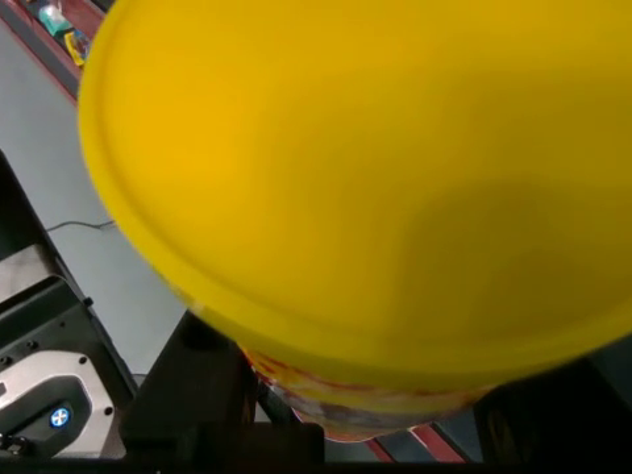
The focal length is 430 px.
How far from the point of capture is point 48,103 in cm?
173.2

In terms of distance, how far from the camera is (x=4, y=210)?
49.3 cm

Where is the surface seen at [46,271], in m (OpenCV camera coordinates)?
(-0.282, 0.037, 0.456)

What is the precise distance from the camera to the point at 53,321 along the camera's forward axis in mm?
450

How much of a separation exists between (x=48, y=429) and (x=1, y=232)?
0.736 ft

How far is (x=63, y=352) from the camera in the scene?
1.382 ft

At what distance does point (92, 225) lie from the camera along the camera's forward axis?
1462mm

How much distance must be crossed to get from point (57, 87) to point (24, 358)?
66.75 inches

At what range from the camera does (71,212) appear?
149.2 cm

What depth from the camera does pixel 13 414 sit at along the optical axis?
0.395 metres

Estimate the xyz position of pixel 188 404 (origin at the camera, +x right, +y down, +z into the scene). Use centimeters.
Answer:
(-2.2, 2.9, 7.4)

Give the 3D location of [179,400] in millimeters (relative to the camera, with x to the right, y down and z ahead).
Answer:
(-23, 28, 75)

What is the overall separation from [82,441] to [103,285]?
3.570 ft

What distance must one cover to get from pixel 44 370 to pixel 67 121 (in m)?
1.546

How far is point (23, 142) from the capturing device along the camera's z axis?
1.670 meters

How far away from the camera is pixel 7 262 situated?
45.8 cm
